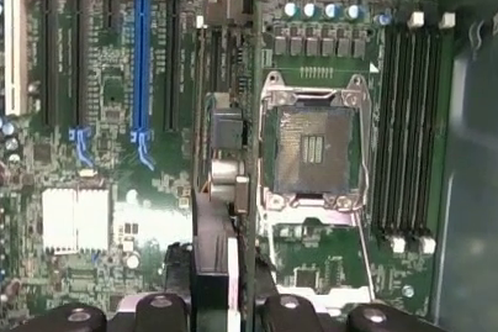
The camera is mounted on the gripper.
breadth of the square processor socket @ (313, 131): 5.0 cm
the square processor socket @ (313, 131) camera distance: 32.3 cm
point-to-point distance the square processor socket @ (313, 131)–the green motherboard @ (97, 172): 14.7 cm
